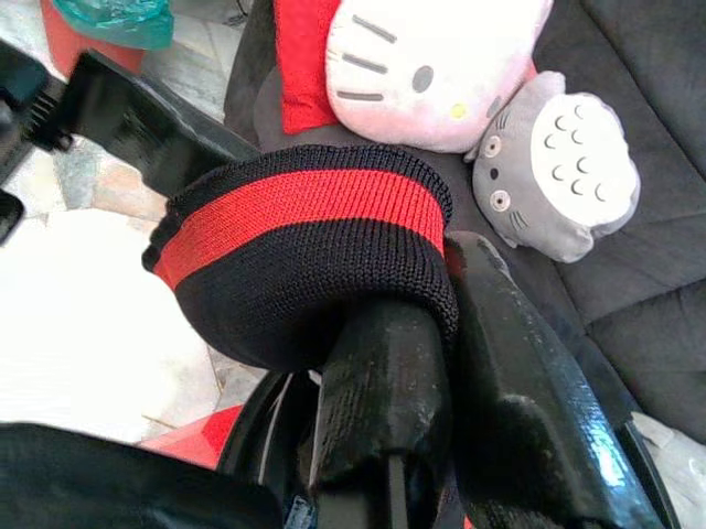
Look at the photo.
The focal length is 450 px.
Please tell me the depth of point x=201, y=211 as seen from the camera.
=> ~9.0 cm
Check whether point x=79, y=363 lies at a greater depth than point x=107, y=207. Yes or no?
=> no
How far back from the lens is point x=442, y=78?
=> ~73.5 cm
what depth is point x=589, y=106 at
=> ~79.1 cm
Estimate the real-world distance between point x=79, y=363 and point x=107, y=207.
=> ~35.3 cm
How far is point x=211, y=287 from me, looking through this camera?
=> ~8.4 cm
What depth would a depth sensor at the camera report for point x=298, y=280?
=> ~6.9 cm
